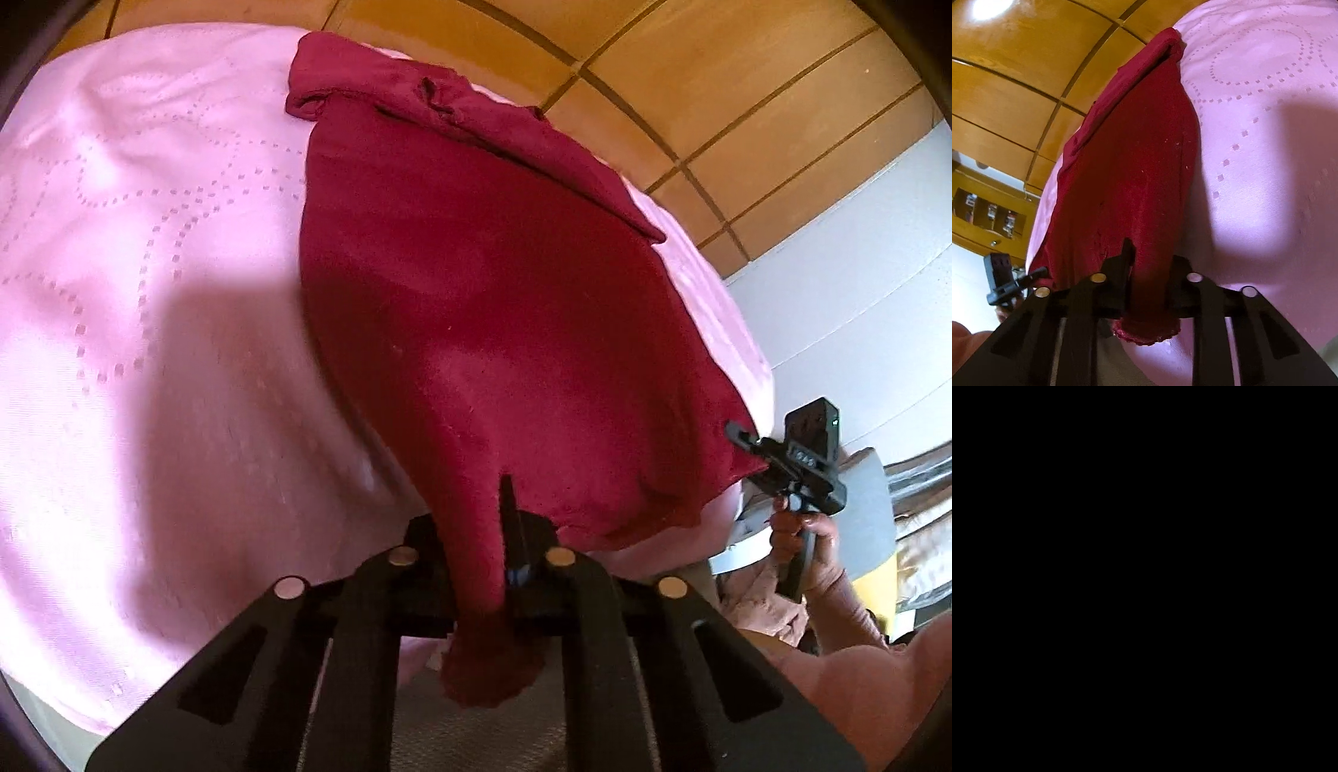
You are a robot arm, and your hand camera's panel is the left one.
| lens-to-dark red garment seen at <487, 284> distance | 18 centimetres |
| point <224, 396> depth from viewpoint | 9 centimetres |
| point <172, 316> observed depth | 9 centimetres |
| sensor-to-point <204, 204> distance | 11 centimetres |
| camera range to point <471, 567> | 8 centimetres |
